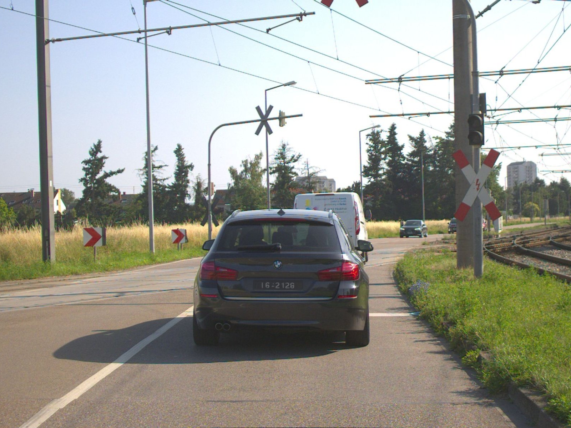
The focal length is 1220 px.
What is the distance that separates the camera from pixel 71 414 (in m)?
8.91

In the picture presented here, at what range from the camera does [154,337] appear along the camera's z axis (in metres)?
13.9

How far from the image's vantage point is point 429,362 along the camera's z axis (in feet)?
39.1

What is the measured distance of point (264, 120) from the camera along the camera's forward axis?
50.7 metres

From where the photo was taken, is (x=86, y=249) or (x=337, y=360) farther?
(x=86, y=249)

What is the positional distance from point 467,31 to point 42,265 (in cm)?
1157

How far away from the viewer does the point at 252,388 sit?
33.4ft

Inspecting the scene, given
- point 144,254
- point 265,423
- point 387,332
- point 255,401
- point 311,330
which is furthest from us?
point 144,254

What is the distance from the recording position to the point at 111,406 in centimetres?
911

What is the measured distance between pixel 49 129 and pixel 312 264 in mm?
19943

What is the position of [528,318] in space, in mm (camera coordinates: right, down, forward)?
(2717, 1162, 13681)

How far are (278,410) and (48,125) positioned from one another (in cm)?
2267

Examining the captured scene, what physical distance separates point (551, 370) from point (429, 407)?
987 millimetres

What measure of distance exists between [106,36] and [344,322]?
64.4 feet

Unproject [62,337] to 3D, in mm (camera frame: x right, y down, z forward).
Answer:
(-2512, 1389, 13793)

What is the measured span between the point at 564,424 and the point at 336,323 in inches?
164

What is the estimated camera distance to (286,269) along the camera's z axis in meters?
11.7

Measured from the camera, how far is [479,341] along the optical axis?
11.8 meters

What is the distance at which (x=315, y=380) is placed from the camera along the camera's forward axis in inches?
423

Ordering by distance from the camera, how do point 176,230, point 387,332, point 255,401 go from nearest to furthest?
point 255,401 → point 387,332 → point 176,230

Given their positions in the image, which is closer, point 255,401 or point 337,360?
point 255,401

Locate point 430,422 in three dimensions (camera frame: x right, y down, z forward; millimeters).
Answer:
(1011, 1448, 8539)
